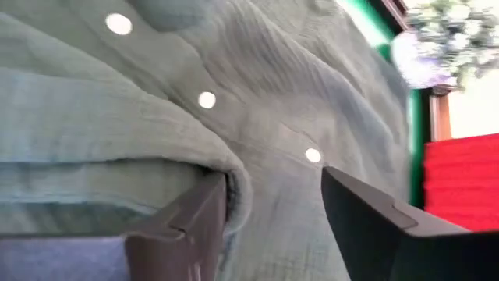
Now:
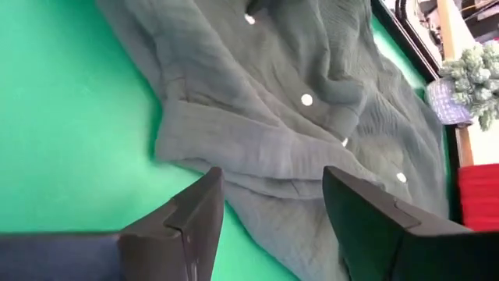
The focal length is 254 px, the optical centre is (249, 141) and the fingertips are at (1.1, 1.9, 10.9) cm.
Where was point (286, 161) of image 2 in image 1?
out of view
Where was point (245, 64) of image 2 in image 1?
out of view
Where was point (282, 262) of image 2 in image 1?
out of view
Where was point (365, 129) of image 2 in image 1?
[262, 85]
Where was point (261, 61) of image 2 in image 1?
out of view
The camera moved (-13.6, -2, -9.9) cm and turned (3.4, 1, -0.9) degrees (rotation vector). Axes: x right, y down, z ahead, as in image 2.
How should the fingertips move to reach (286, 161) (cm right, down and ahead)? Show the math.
Same point in image 1: out of view, so can't triangulate
Depth ≈ 19.0 cm
Right of the camera = (x - centre x) · depth / focal length = (286 - 249) · 19.0 / 254 = 2.8 cm
Down from the camera = (y - centre y) · depth / focal length = (161 - 141) · 19.0 / 254 = 1.5 cm
Offset = (right, down, depth) - fingertips = (2.8, 1.5, 19.0) - (1.1, 1.9, 10.9) = (1.7, -0.4, 8.1) cm
Would the fingertips close on that exact spot? no
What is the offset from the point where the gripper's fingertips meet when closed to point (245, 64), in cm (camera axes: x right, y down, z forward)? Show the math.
Same point in image 1: out of view, so can't triangulate
Depth ≈ 21.6 cm
Right of the camera = (x - centre x) · depth / focal length = (245 - 249) · 21.6 / 254 = -0.3 cm
Down from the camera = (y - centre y) · depth / focal length = (64 - 141) · 21.6 / 254 = -6.5 cm
Offset = (right, down, depth) - fingertips = (-0.3, -6.5, 21.6) - (1.1, 1.9, 10.9) = (-1.4, -8.4, 10.7) cm
Would the fingertips close on that exact spot? no
